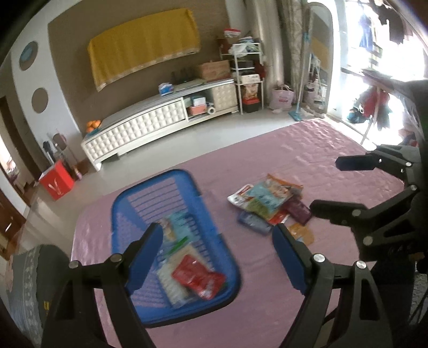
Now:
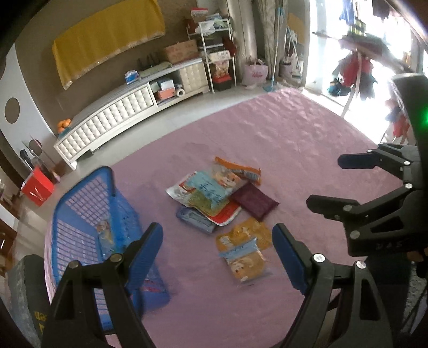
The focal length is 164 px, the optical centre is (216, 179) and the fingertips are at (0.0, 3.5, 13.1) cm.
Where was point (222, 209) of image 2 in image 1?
[275, 215]
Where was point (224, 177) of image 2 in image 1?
[277, 190]
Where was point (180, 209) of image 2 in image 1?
[241, 213]
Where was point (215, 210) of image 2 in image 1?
[270, 215]
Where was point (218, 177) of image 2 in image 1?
[272, 190]
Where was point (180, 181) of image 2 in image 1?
[238, 191]
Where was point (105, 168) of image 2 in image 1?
[180, 171]
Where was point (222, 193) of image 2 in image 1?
[277, 202]
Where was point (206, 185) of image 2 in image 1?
[263, 195]
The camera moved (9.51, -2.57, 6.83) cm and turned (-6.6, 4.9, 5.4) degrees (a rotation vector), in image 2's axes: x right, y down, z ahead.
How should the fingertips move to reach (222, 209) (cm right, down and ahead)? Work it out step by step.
Match in image 1: (275, 215)
Lens distortion: too large to triangulate
Estimated depth ~ 28.9 cm
Right of the camera = (x - centre x) * depth / focal length = (222 - 216) * 28.9 / 164 = 1.1 cm
Down from the camera = (y - centre y) * depth / focal length = (209 - 179) * 28.9 / 164 = 5.3 cm
From the fingertips = (right, down, depth) - fingertips = (1.1, 5.3, 28.9) - (0.0, 3.5, 13.1) = (1.1, 1.8, 15.8) cm
Is that point where the fingertips would close? no
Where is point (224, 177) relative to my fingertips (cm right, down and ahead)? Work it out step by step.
Match in image 1: (277, 190)
Lens distortion: too large to triangulate
Estimated depth ~ 30.5 cm
Right of the camera = (x - centre x) * depth / focal length = (224 - 216) * 30.5 / 164 = 1.5 cm
Down from the camera = (y - centre y) * depth / focal length = (177 - 179) * 30.5 / 164 = -0.4 cm
From the fingertips = (right, down, depth) - fingertips = (1.5, -0.4, 30.5) - (0.0, 3.5, 13.1) = (1.5, -3.9, 17.4) cm
Is that point where the fingertips would close? no
